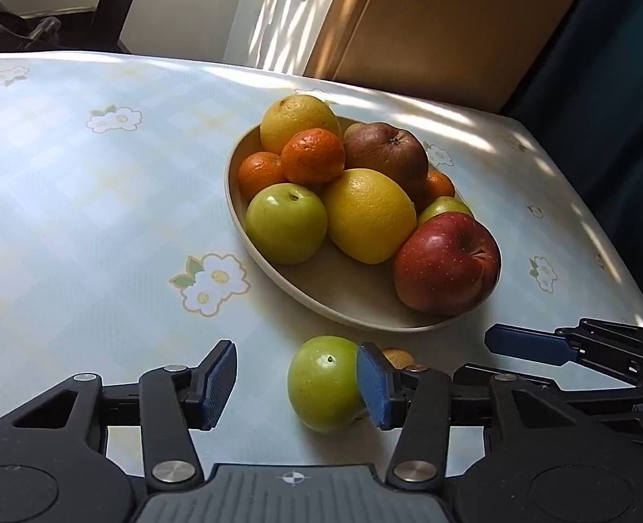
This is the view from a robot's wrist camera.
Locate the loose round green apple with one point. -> x=326, y=384
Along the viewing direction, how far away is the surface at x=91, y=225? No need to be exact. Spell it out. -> twenty-two centimetres
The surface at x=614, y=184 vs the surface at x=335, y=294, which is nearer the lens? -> the surface at x=335, y=294
